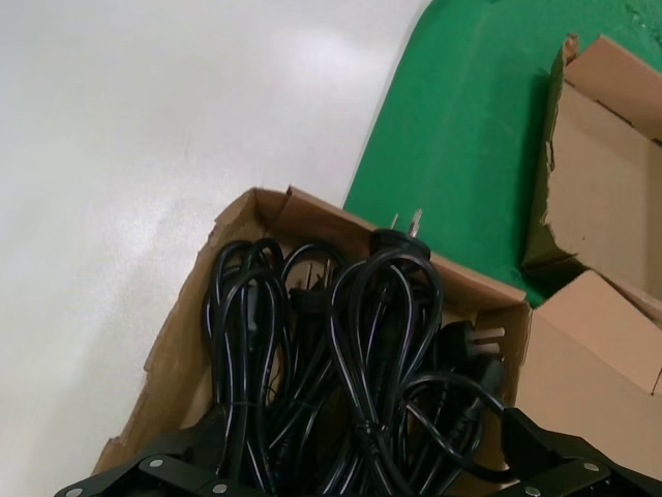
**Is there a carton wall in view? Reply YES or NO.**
YES

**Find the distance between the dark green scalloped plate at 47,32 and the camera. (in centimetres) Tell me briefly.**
No dark green scalloped plate in view, so I can't say.

